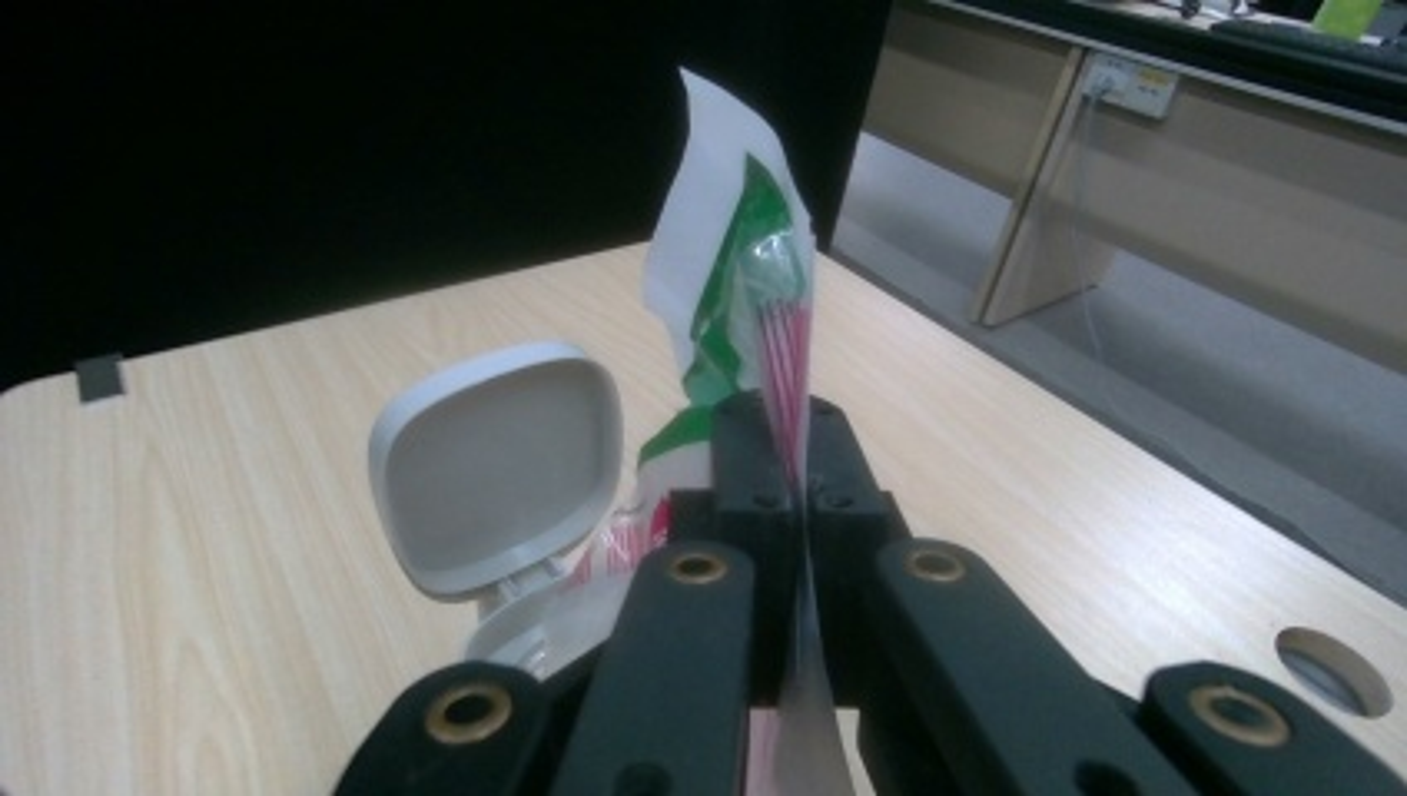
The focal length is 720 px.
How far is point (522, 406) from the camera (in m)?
0.202
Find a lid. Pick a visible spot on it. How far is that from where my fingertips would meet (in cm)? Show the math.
Where the fingertips would meet: pixel (759, 440), depth ~ 11.2 cm
Lid: pixel (496, 439), depth ~ 20.4 cm
Ahead = object depth - fingertip depth = 20.4 - 11.2 = 9.2 cm
Right of the fingertips ~ -6.7 cm
Down from the fingertips ~ 0.5 cm
Straight-line distance = sqrt(ahead**2 + right**2 + down**2) = sqrt(9.2**2 + (-6.7)**2 + 0.5**2) = 11.4 cm
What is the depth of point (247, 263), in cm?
61.9
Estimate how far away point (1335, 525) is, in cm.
141.2
